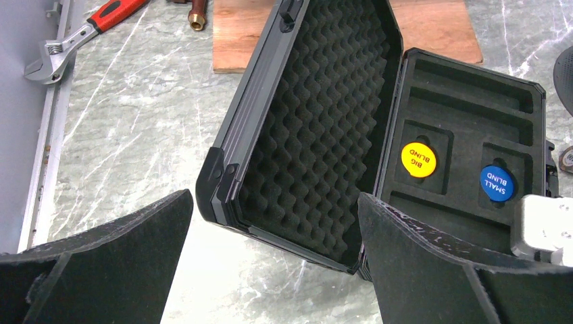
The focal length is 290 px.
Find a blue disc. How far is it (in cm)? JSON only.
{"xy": [496, 180], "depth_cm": 38.1}
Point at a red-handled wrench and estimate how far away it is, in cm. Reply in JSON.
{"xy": [44, 71], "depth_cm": 42.6}
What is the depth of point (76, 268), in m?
0.068
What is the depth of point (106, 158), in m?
0.397
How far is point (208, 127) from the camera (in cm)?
42.0
